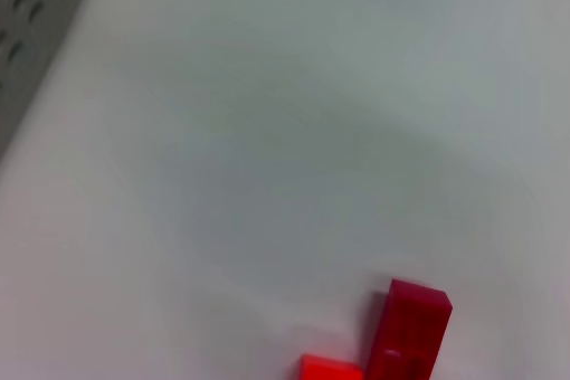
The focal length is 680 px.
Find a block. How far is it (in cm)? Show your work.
Location: (407, 334)
Endpoints: (377, 328), (440, 348)
Size in the image = sqrt((440 - 377)**2 + (348 - 328)**2) = 66 px
Real size ~ 1.7 cm
Depth = focal length * real size / size in the image = 680 * 1.7 / 66 = 17.5 cm
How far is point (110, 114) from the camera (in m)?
0.19
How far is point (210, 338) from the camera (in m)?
0.19
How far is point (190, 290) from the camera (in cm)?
18.9
